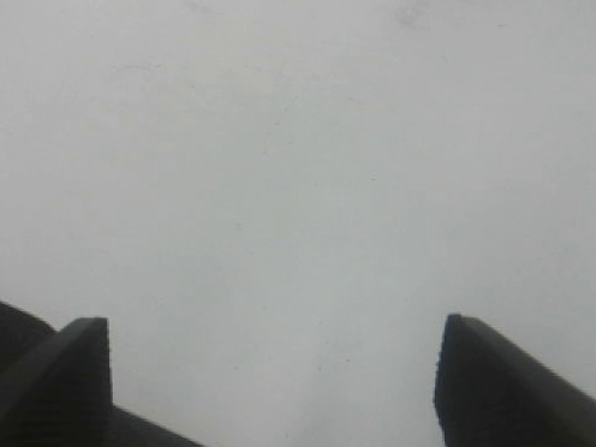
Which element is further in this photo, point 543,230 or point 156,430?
point 543,230

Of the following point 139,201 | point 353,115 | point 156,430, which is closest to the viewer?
point 156,430

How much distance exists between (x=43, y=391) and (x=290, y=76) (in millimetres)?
327

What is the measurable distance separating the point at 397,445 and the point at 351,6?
0.923 feet

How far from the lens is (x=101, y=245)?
341mm

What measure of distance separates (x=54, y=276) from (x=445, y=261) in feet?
0.736

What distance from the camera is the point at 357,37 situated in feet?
1.329

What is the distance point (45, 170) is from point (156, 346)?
12.6cm

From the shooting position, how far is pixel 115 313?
0.330m

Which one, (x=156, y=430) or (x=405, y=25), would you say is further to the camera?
(x=405, y=25)

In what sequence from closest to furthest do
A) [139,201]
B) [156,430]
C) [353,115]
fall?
1. [156,430]
2. [139,201]
3. [353,115]

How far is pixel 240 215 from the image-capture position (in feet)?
1.165

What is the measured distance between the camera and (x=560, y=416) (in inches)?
3.28

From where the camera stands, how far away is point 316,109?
1.259 feet

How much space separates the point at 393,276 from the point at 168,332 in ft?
0.432

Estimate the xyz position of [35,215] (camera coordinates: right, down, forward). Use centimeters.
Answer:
(-15.2, -0.5, 34.3)

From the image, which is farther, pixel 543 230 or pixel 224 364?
pixel 543 230

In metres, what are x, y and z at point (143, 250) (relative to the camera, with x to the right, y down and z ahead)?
(-0.089, 0.016, 0.342)

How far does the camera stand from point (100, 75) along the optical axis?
37.6 cm

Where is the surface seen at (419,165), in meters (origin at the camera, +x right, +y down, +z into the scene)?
(0.076, -0.037, 0.378)

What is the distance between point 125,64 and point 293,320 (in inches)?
7.69

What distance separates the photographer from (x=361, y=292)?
34.7 centimetres

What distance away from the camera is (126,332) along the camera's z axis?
327mm
